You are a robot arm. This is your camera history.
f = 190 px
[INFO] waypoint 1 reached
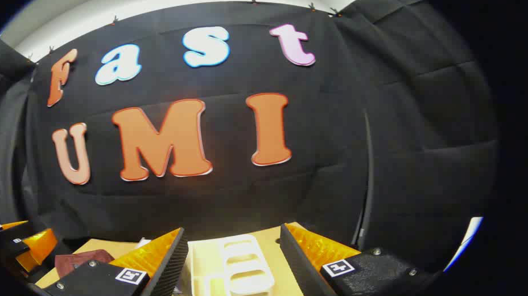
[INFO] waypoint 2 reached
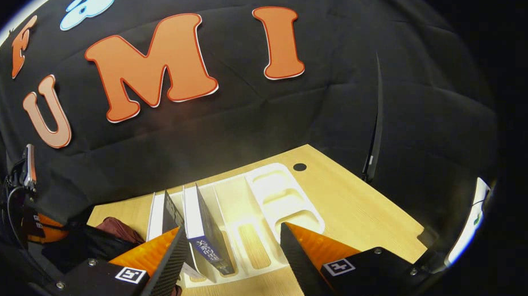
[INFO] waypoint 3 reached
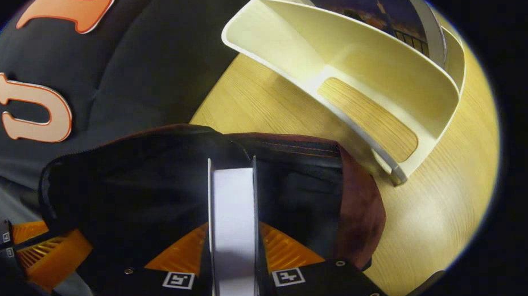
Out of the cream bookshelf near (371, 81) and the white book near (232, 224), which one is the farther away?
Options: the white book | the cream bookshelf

the cream bookshelf

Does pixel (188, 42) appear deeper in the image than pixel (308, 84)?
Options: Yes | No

Yes

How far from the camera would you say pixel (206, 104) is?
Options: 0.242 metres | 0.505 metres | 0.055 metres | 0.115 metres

0.505 metres

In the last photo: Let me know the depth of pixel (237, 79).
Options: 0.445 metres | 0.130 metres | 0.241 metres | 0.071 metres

0.445 metres

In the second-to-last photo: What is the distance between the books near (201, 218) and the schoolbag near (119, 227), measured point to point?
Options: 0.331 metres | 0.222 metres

0.331 metres

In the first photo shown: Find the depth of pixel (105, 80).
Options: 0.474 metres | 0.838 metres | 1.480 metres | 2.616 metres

0.474 metres

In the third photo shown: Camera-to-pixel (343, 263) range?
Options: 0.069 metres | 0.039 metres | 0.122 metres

0.069 metres

